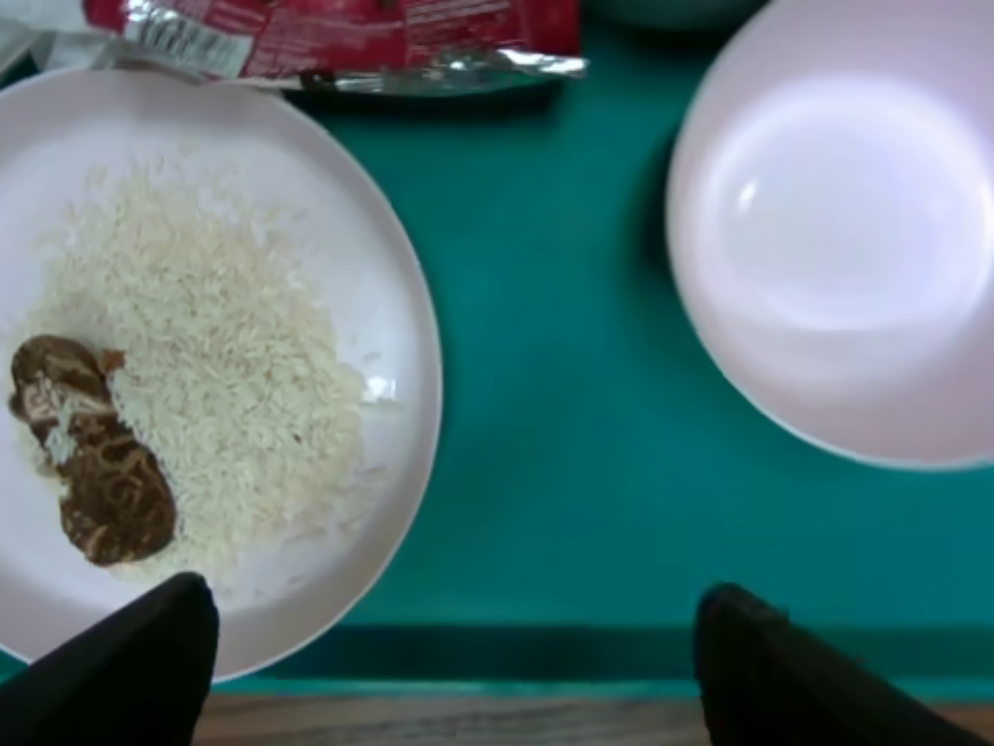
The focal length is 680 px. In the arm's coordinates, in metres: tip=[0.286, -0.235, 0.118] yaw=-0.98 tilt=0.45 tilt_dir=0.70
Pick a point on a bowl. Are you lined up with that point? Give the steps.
Bowl: at (905, 218)
Where the gripper would land: (476, 479)
Error right in the picture ≈ 0.124 m
Error up in the picture ≈ 0.078 m
Picture right, in the arm's axes = (cos(yaw), sin(yaw)) = (cos(-0.98), sin(-0.98)) = (0.557, -0.830)
Picture up, in the arm's axes = (-sin(yaw), cos(yaw)) = (0.830, 0.557)
Move = error right × picture right + error up × picture up = 0.124 × (0.557, -0.830) + 0.078 × (0.830, 0.557) = (0.134, -0.059) m
Goal = tip + move = (0.286, -0.235) + (0.134, -0.059) = (0.420, -0.294) m
Distance to move = √(0.134² + (-0.059)²) = 0.146 m
Lined up (within 0.02 m)? 0.146 ≥ 0.02, so no
